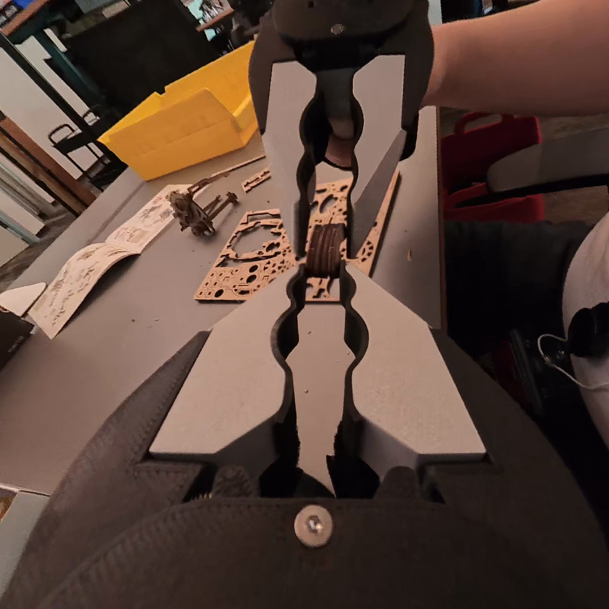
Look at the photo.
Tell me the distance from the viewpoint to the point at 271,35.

The camera is 17.6 cm from the point at 271,35.

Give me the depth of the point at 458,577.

Around 4.5 cm.

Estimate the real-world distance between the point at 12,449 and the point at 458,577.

Roughly 40.8 cm in a straight line.

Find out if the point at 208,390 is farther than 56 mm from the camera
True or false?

True.

